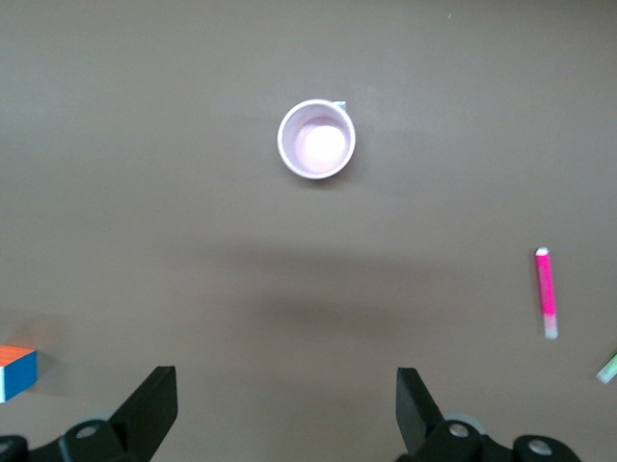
Give me the in-plane correction for aiming the gripper at the pale pink cup. Report lengths in millimeters. right 18 / up 162
would 640 mm of forward travel leave the gripper short of the pale pink cup No
